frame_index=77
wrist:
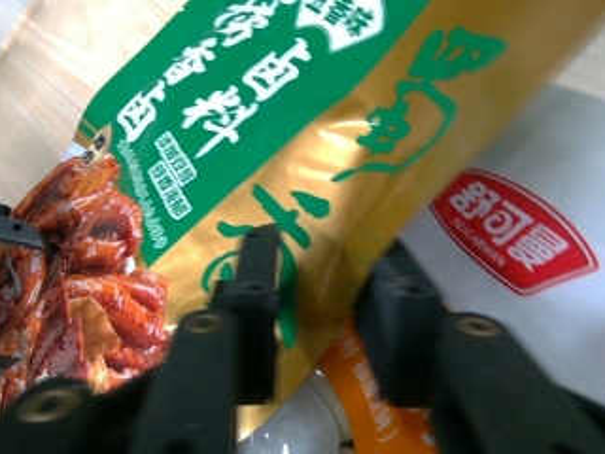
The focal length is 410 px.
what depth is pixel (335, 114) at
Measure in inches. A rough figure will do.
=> 5 inches
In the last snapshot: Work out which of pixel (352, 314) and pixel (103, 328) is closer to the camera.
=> pixel (352, 314)
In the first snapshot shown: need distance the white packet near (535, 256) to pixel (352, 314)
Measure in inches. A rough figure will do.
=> 2 inches
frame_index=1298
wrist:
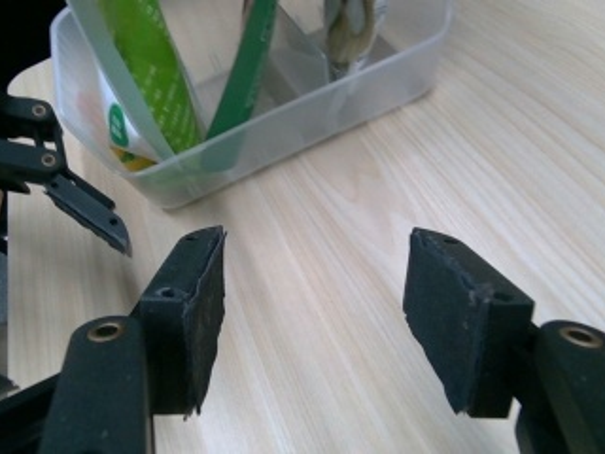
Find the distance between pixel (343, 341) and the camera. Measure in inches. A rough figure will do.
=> 8 inches
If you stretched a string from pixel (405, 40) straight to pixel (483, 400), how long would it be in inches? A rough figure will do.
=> 12 inches
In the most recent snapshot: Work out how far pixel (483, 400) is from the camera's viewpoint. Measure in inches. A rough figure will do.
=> 3 inches
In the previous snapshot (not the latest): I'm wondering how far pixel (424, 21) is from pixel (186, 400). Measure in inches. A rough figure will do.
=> 4 inches
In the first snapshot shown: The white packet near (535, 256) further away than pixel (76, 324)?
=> no
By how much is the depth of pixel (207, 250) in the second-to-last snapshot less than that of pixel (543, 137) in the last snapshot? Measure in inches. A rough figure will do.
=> 5 inches
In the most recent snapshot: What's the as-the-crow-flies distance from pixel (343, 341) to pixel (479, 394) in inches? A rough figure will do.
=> 5 inches
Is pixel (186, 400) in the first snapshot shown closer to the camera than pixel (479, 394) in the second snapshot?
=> yes
